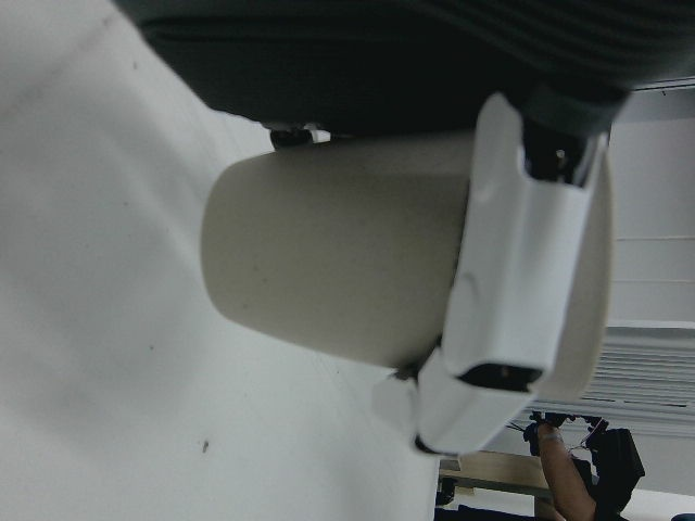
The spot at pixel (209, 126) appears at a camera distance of 0.30 m.
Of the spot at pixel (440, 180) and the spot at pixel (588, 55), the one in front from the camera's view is the spot at pixel (588, 55).
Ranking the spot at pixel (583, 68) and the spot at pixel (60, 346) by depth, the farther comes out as the spot at pixel (60, 346).
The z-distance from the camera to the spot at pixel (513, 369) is 0.08 m.
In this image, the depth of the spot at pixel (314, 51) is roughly 0.08 m.
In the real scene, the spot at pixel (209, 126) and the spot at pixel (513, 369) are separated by 0.26 m, point to point.
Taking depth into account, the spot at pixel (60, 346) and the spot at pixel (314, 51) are 0.18 m apart.
